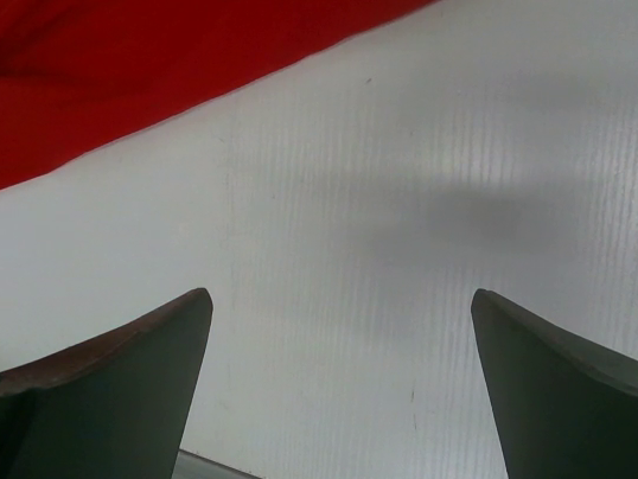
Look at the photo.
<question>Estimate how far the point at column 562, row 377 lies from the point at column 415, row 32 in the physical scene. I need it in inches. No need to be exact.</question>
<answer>~8 in</answer>
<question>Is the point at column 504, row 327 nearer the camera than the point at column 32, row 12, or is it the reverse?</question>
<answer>The point at column 504, row 327</answer>
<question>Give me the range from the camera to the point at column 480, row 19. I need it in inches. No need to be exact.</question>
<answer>~8 in</answer>
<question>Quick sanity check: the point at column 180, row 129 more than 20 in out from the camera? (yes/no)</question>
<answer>No</answer>
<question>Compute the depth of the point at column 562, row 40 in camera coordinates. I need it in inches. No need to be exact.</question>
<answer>~8 in</answer>
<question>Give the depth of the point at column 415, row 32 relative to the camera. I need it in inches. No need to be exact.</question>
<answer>~9 in</answer>
